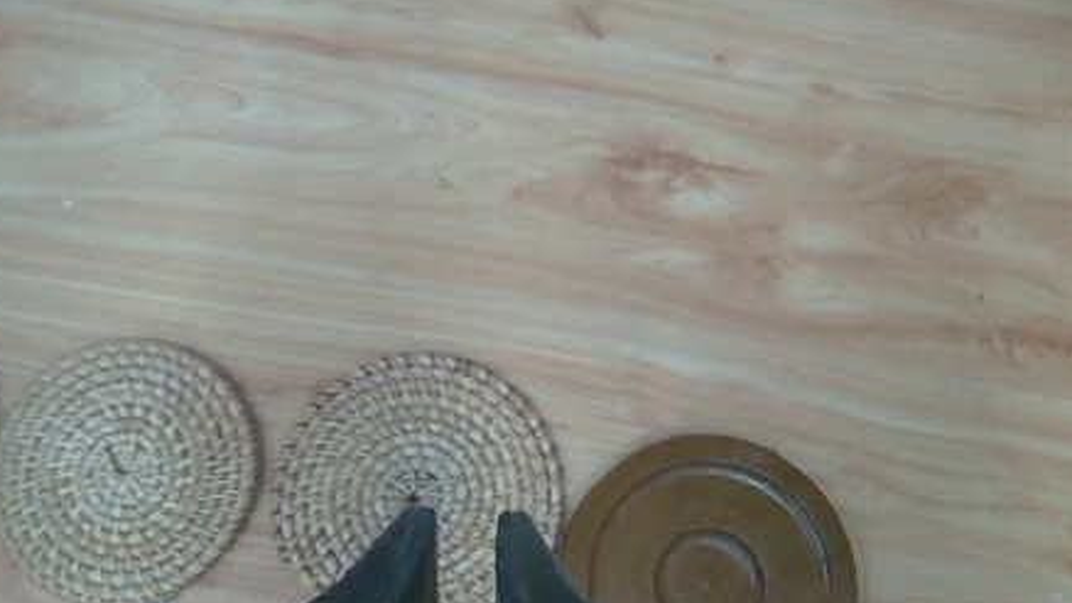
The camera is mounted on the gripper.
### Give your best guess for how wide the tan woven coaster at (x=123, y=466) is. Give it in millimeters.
99 millimeters

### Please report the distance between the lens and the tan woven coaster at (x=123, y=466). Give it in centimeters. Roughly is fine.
35 centimeters

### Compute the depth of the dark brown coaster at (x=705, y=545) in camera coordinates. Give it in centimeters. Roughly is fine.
35 centimeters

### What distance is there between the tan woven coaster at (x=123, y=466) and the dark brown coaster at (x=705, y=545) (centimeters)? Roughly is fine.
22 centimeters

